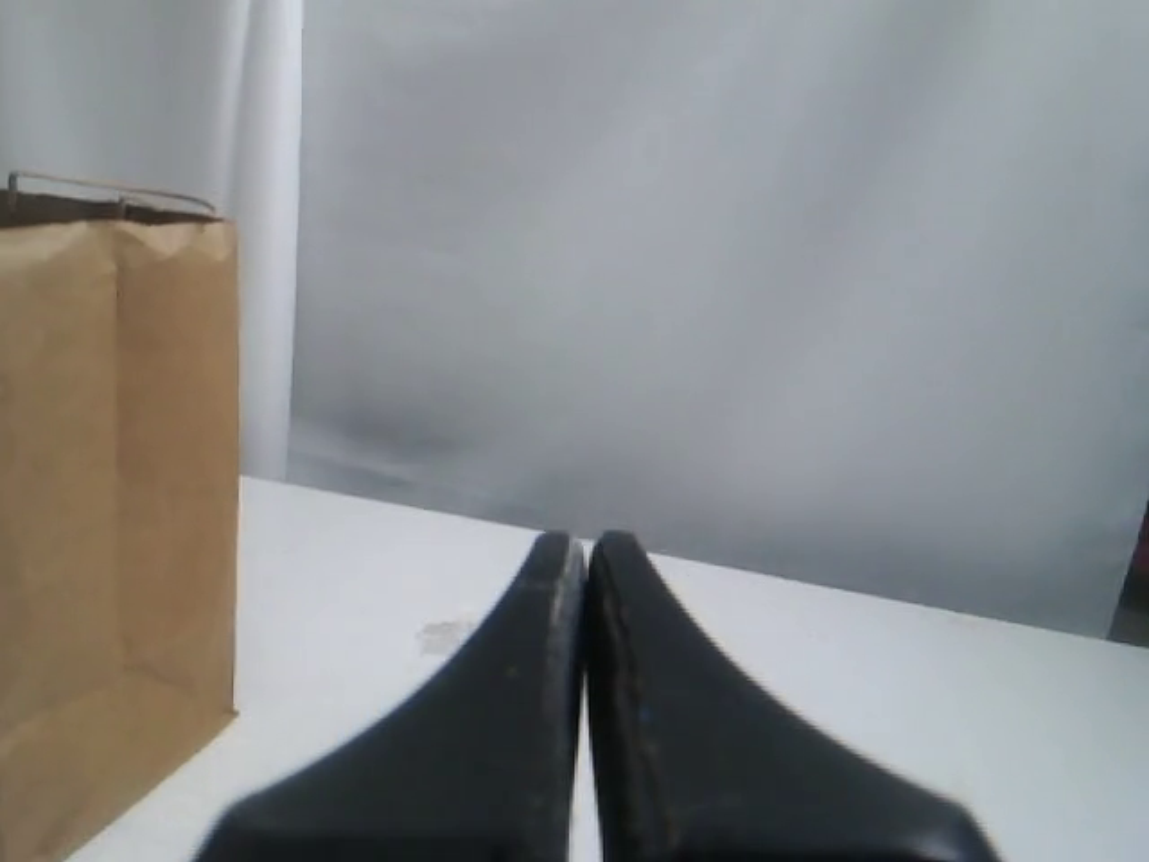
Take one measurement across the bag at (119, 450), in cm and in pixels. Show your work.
Physical size ≈ 28.6 cm
Endpoints: (119, 200), (119, 812)
Apparent size = 812 − 200 = 612 px
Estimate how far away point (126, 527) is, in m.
0.381
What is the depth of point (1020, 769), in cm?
51.1
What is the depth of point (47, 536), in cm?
34.3
